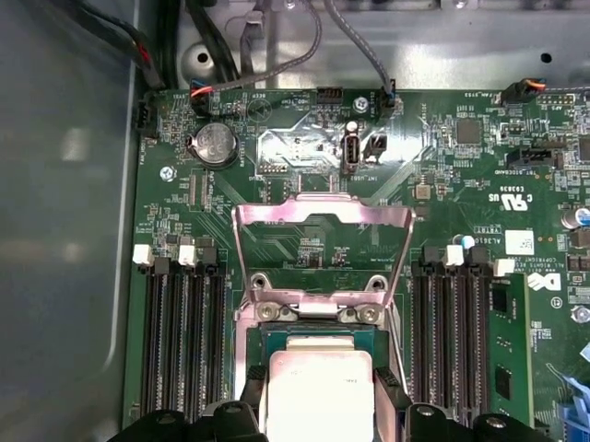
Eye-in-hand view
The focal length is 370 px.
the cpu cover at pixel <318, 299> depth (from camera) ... 16.6 cm
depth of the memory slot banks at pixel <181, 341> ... 17.0 cm
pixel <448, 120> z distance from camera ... 17.7 cm
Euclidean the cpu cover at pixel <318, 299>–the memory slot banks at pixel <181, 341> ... 6.7 cm
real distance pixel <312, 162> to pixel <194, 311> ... 9.0 cm
